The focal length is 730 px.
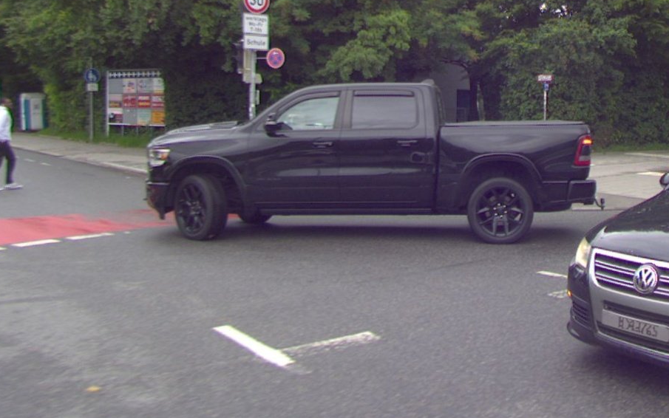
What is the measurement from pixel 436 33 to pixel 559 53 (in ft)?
13.3

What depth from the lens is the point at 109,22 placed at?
24.8 metres

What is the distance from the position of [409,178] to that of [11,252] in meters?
4.39

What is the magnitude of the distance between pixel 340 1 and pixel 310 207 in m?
17.9

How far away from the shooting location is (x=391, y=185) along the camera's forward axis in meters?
9.02

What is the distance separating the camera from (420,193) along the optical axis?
8.97 metres

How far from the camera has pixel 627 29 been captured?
21.4m

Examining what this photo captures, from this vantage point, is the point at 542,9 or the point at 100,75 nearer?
the point at 542,9

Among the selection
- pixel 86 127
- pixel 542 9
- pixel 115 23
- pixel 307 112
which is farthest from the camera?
pixel 86 127

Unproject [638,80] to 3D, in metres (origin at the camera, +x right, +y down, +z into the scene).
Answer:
(11.02, -4.43, 25.15)

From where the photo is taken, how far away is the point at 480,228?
28.9ft

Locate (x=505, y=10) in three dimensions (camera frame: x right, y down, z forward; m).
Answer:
(6.04, -6.76, 25.07)

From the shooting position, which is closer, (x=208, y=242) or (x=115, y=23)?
(x=208, y=242)

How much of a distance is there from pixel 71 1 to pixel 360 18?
38.7 feet

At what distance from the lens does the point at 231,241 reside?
9.26 metres

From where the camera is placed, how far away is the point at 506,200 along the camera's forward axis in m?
8.72

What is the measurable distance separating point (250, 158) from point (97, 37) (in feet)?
59.7

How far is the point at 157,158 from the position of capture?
31.4ft

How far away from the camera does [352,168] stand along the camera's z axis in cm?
905

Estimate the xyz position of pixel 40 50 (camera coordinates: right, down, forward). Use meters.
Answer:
(-13.30, -7.11, 35.77)

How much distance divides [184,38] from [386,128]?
16689 millimetres

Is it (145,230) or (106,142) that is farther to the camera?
(106,142)

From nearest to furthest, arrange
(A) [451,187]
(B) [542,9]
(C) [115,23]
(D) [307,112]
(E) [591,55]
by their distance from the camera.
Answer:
(A) [451,187]
(D) [307,112]
(E) [591,55]
(C) [115,23]
(B) [542,9]
